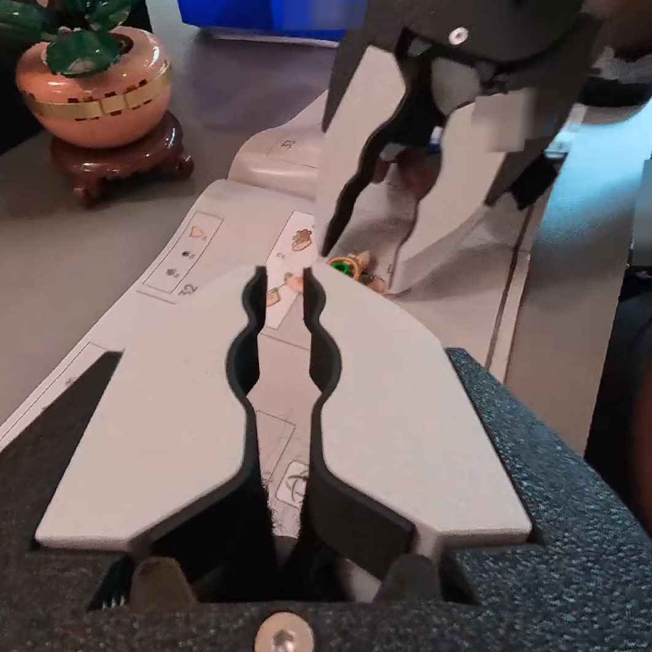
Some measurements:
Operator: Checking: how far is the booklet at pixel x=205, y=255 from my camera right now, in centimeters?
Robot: around 25 centimeters
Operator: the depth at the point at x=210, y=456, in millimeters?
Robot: around 74 millimeters
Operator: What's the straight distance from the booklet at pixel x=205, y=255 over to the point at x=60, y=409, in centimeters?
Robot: around 18 centimeters
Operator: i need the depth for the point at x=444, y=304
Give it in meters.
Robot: around 0.24 meters
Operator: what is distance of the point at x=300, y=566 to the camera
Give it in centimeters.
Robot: around 16 centimeters
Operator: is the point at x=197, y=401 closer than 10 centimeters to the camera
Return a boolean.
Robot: true
